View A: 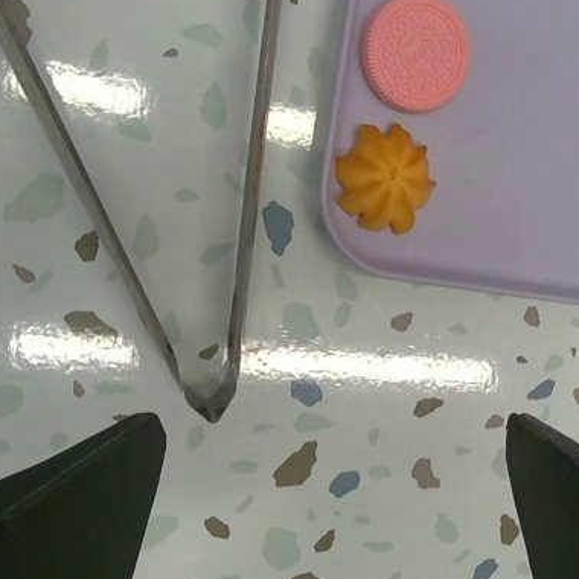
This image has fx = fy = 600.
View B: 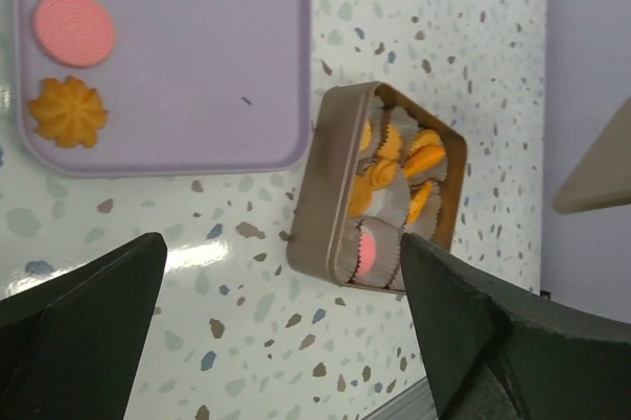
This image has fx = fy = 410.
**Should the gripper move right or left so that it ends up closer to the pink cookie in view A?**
right

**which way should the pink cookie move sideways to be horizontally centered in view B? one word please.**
right

